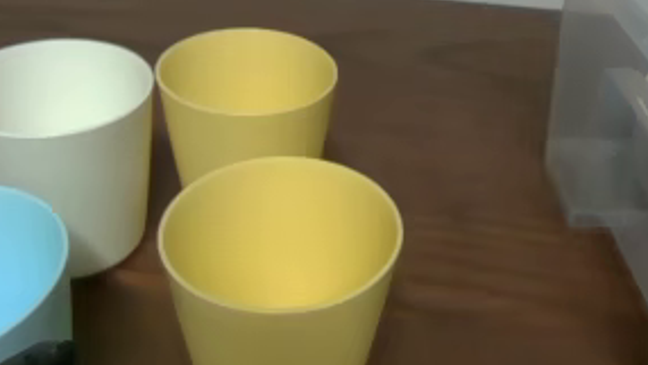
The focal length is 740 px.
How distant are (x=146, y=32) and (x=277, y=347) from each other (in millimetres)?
350

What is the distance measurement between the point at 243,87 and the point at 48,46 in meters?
0.085

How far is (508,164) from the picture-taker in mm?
416

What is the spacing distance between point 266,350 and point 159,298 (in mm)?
115

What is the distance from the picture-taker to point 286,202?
0.902 feet

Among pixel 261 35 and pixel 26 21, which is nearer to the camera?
pixel 261 35

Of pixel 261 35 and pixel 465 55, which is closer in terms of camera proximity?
pixel 261 35

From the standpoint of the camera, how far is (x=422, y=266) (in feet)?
1.147

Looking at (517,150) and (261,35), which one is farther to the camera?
(517,150)

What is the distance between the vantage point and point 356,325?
0.237m

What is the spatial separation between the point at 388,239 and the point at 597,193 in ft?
0.514

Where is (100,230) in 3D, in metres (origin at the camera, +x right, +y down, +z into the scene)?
(-0.091, 0.019, 0.323)

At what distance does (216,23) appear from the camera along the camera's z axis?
0.538 metres

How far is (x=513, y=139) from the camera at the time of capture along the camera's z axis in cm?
43.6

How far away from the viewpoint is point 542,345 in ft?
1.028

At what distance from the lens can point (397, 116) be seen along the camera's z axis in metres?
0.452

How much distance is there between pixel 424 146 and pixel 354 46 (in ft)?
0.416

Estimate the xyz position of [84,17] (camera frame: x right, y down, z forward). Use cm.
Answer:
(-16.7, -11.8, 53.7)

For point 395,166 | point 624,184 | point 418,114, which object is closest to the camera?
point 624,184

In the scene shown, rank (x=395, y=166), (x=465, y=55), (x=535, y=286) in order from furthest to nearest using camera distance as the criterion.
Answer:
(x=465, y=55)
(x=395, y=166)
(x=535, y=286)

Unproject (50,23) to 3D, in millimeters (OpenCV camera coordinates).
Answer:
(-186, -110, 526)

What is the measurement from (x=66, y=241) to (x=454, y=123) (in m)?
0.271

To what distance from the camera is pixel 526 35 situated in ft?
1.803
